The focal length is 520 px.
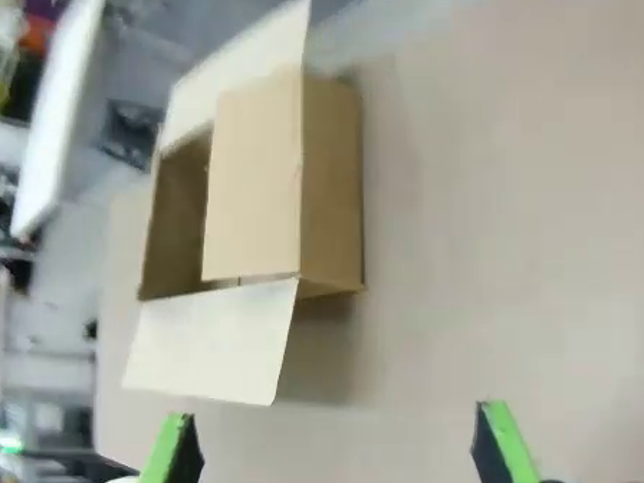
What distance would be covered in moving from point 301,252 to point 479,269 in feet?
0.573

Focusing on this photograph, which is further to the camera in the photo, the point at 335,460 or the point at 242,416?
the point at 242,416

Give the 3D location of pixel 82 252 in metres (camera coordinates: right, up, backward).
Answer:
(-1.771, -0.064, -3.589)

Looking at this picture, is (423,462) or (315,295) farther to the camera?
(315,295)

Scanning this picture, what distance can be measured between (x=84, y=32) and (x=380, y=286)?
186.0 cm

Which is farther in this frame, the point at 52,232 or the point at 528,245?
the point at 52,232

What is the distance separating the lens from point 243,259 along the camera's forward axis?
0.540 metres

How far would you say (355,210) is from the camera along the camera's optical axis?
59.2cm

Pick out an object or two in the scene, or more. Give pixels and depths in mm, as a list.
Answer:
- box (255, 203): 552 mm

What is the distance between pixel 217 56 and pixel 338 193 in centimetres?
34.4

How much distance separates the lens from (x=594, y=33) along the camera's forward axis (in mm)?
435

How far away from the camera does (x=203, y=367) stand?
1.864 ft

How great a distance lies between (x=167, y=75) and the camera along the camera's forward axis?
3230 mm

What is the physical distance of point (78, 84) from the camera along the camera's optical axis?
5.646 ft

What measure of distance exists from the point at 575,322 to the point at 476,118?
23.2 cm

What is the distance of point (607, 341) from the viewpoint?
0.387 meters

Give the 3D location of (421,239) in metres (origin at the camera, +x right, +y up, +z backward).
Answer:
(0.105, 0.003, -0.540)

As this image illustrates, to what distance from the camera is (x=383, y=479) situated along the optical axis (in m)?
0.513
